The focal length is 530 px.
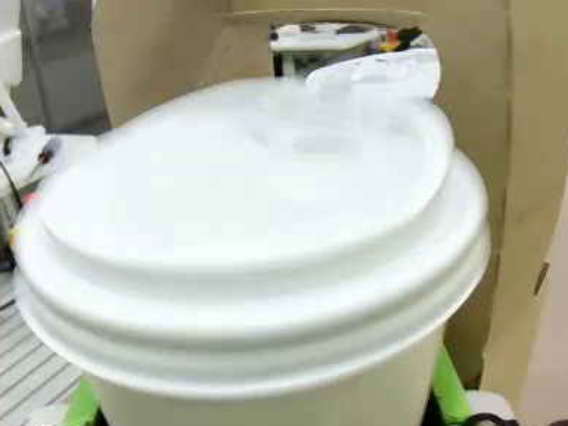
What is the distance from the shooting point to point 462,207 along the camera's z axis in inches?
3.18

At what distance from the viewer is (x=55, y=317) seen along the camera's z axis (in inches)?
2.83

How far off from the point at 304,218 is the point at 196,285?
0.017 meters

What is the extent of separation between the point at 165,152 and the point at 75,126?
3.887m

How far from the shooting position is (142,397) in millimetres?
75

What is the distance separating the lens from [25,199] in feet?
2.590

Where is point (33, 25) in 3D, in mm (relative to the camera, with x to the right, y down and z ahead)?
(-1648, -1253, 3150)

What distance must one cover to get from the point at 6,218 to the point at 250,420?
0.828 metres

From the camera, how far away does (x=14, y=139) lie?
0.968 meters

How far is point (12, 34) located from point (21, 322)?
0.733 meters

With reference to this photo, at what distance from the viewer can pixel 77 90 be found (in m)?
3.589

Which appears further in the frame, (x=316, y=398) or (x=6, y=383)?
(x=6, y=383)

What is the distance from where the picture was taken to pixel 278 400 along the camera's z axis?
0.071m

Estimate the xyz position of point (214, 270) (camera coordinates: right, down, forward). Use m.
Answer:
(-0.008, 0.007, 0.065)

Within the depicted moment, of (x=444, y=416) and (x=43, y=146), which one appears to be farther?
(x=43, y=146)

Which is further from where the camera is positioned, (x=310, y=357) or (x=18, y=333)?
(x=18, y=333)

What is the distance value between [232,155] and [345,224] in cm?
2.9

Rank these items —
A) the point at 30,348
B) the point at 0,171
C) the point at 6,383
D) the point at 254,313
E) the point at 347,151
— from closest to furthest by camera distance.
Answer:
1. the point at 254,313
2. the point at 347,151
3. the point at 6,383
4. the point at 30,348
5. the point at 0,171

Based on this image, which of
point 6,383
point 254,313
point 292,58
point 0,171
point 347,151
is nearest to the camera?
point 254,313

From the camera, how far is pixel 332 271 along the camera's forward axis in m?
0.067

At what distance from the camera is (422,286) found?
70mm

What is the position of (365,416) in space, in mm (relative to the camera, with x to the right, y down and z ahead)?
(13, 32, 80)
